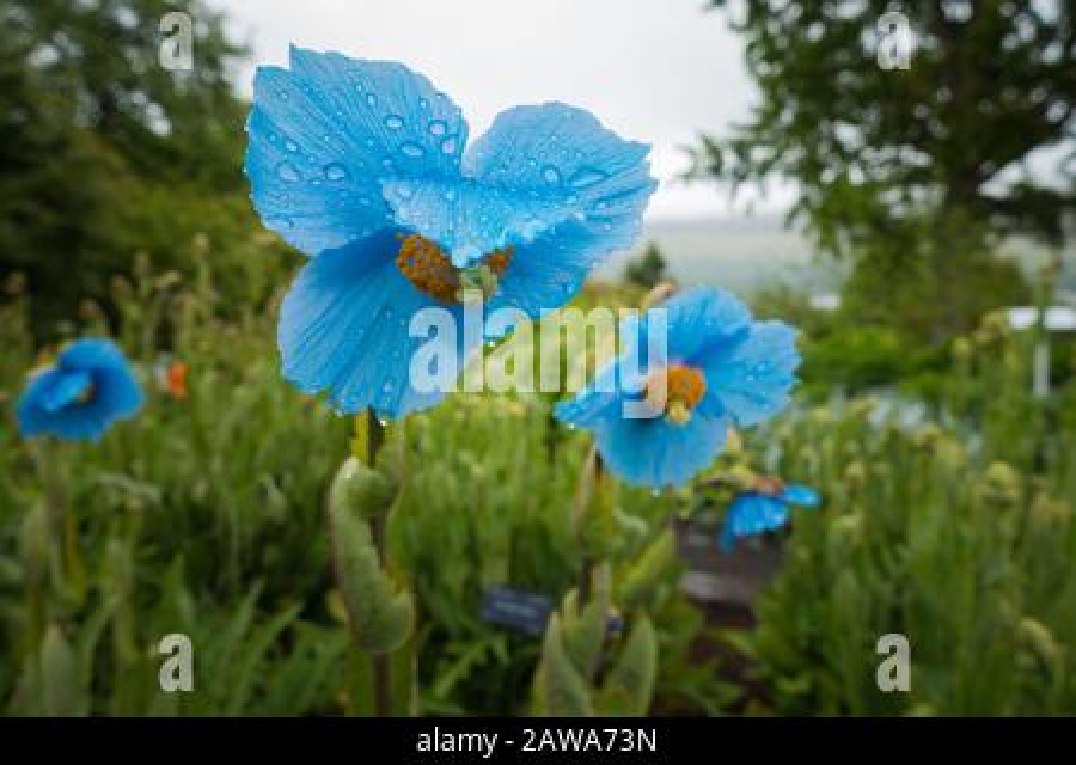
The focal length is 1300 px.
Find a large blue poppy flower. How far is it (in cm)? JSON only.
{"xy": [424, 216], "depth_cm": 28.7}
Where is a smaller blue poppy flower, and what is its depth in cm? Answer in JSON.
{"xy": [685, 386], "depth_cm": 43.6}
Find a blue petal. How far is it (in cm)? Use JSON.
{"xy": [343, 144], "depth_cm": 30.1}
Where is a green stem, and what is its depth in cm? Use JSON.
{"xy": [378, 529], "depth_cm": 36.8}
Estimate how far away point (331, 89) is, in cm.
29.7
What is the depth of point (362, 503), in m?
0.347
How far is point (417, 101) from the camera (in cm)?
29.9
